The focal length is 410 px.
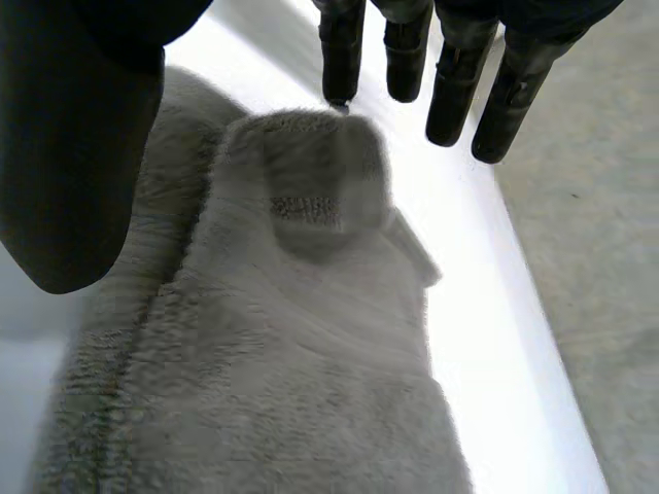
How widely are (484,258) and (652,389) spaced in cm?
27.7

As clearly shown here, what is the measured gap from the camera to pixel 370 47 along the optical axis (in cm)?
49.1

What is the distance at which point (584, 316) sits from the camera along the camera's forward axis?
58.6cm

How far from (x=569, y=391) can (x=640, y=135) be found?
15.29 inches

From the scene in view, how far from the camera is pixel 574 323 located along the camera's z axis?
593 millimetres

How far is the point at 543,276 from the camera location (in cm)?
63.6

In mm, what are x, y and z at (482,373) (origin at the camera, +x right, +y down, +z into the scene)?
(149, 123, 384)

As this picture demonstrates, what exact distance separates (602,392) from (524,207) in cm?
30.0

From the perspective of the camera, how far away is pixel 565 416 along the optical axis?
51.0 centimetres

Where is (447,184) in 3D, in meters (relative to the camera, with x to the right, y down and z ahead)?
(0.155, -0.075, 0.517)

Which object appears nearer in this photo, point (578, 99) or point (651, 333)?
point (651, 333)

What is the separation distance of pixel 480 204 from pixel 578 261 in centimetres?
18.0

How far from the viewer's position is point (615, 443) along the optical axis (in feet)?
1.736

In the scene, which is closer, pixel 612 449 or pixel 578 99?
pixel 612 449

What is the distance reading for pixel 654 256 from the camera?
0.547m

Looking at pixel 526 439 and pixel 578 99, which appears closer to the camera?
pixel 526 439

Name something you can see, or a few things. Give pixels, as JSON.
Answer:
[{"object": "towel", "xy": [310, 351]}, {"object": "flatter woven band", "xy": [306, 211]}]

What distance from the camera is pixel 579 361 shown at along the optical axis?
0.577 meters
